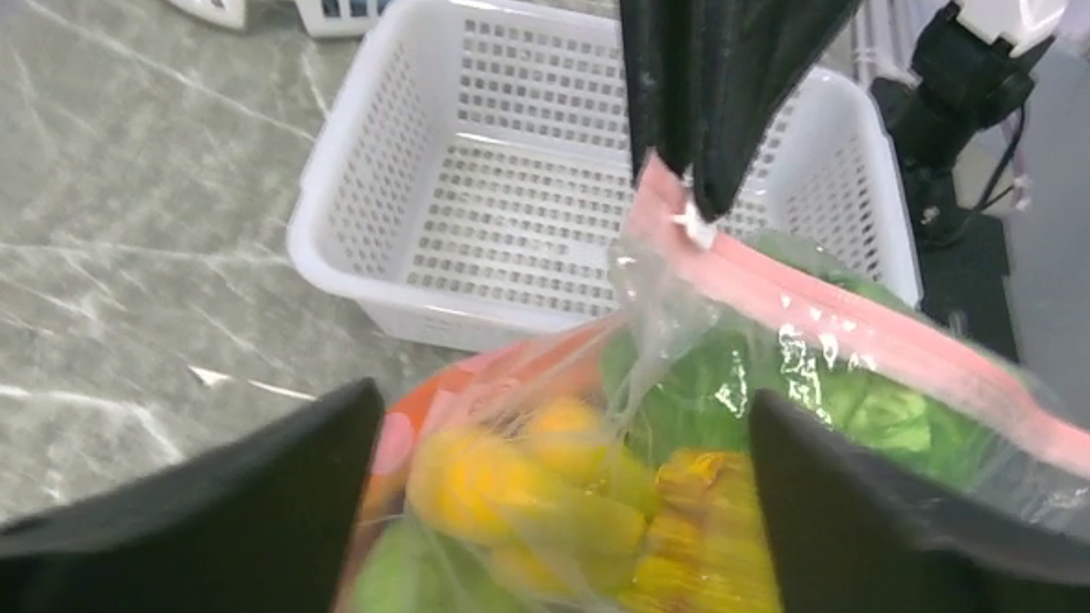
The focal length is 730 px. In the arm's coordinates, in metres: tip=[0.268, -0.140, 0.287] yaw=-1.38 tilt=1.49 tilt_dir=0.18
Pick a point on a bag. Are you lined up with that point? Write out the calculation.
Bag: pixel (622, 508)
Going straight down, the gripper lands at: (541, 498)
Error right in the image: about 0.021 m
Error up in the image: about -0.003 m
Image right, in the arm's axes = (cos(yaw), sin(yaw)) = (cos(-1.38), sin(-1.38)) = (0.190, -0.982)
Image up, in the arm's axes = (-sin(yaw), cos(yaw)) = (0.982, 0.190)
Move = error right * image right + error up * image up = 0.021 * (0.190, -0.982) + (-0.003) * (0.982, 0.190) = (0.001, -0.021) m
Goal = tip + move = (0.268, -0.140) + (0.001, -0.021) = (0.269, -0.161) m
Length of the move = sqrt(0.001^2 + (-0.021)^2) = 0.021 m
Lined up (within 0.02 m)? 0.021 >= 0.02, so no
